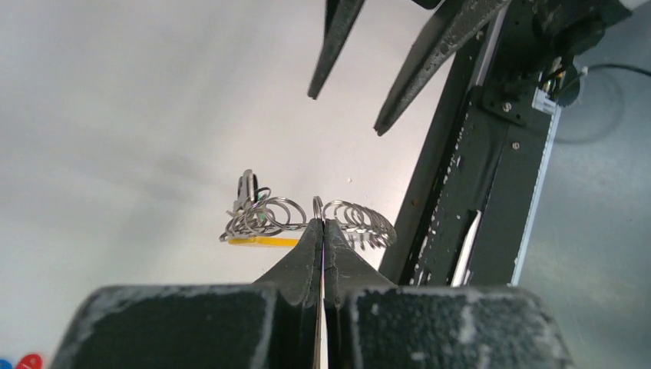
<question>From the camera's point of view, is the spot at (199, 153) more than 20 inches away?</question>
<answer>no</answer>
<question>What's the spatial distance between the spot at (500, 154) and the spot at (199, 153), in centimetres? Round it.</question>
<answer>Roughly 38 centimetres.</answer>
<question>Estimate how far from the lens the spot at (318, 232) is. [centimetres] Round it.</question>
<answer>It's 12 centimetres away.</answer>
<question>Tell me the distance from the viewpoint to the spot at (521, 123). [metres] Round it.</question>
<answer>Close to 0.44 metres.</answer>
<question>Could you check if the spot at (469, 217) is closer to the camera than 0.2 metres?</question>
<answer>no</answer>
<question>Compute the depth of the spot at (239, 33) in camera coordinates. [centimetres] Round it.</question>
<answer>Its depth is about 42 centimetres.</answer>
